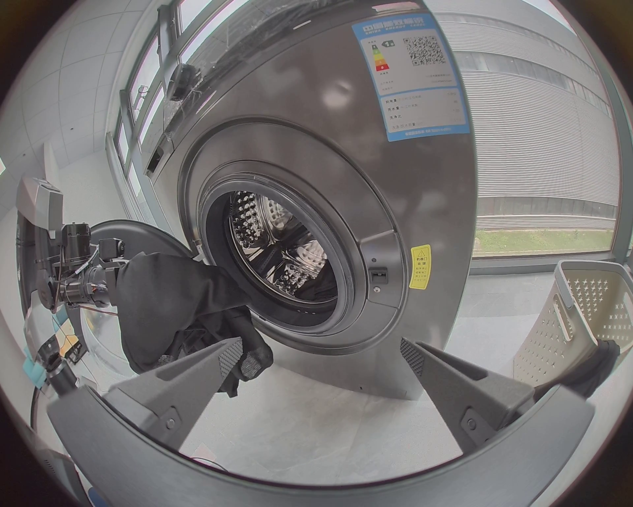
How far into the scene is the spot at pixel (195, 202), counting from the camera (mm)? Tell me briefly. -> 271 mm.
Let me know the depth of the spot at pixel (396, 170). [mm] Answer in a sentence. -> It's about 124 mm away.
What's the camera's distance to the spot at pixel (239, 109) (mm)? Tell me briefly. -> Around 141 mm.
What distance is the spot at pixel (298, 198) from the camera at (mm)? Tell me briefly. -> Roughly 180 mm from the viewpoint.
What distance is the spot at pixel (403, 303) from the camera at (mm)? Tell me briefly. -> 189 mm.
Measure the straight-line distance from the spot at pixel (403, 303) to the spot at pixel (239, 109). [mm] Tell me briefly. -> Somewhere around 291 mm.
